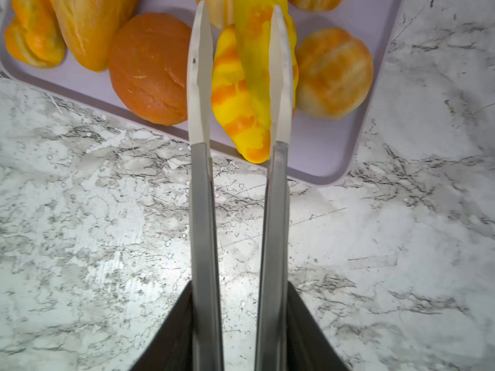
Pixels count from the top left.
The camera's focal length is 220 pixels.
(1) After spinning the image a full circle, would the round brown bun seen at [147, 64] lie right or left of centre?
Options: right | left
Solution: left
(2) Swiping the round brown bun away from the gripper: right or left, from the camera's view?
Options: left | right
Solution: left
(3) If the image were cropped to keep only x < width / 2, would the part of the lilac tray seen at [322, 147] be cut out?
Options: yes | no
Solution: yes
